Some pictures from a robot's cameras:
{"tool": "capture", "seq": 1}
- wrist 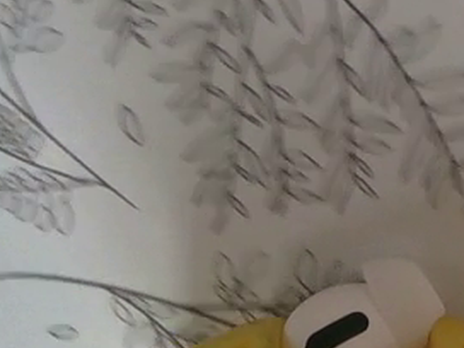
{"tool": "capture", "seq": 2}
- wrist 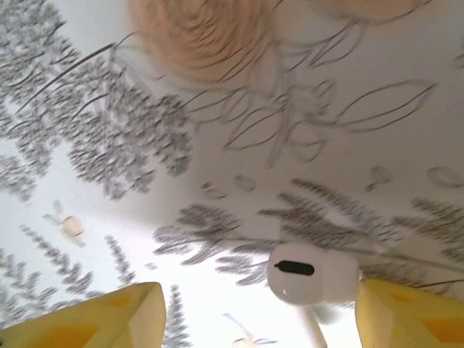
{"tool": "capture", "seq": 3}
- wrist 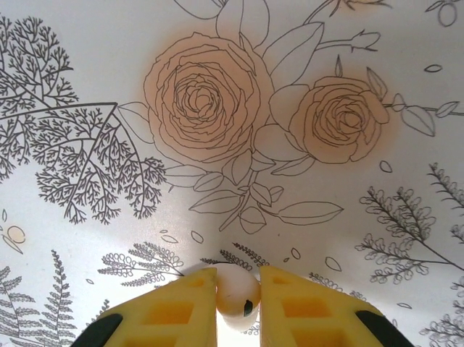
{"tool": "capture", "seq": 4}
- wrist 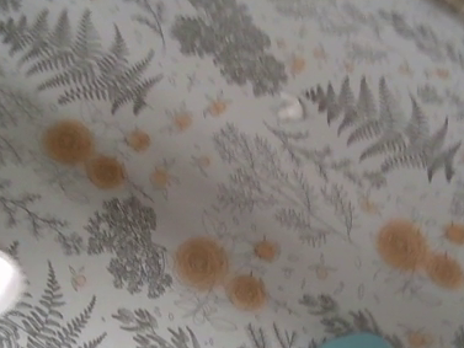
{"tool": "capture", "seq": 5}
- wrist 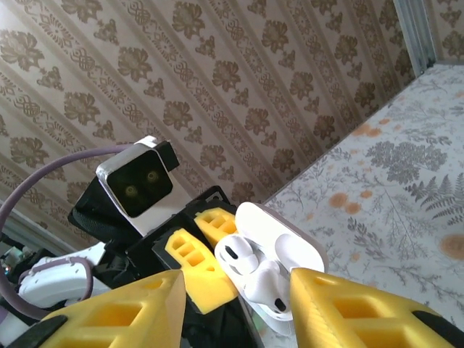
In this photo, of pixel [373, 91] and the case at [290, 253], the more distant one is pixel [373, 91].
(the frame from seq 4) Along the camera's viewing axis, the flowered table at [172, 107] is 0.426 metres out.
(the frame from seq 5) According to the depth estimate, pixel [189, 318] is 0.410 metres from the camera.
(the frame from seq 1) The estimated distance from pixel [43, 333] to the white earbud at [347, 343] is 0.048 metres.
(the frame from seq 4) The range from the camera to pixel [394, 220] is 0.422 metres.
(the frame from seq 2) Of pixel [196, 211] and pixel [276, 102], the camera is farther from pixel [196, 211].
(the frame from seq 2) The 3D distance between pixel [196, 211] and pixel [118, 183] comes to 0.029 metres.
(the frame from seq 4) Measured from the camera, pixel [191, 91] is 0.437 metres away.
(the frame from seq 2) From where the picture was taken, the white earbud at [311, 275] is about 0.091 metres away.
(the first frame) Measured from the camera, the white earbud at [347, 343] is 0.089 metres away.
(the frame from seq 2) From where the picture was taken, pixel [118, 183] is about 0.116 metres away.
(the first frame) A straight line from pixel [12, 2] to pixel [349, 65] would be 0.049 metres long.
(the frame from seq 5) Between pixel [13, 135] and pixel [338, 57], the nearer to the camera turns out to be pixel [13, 135].
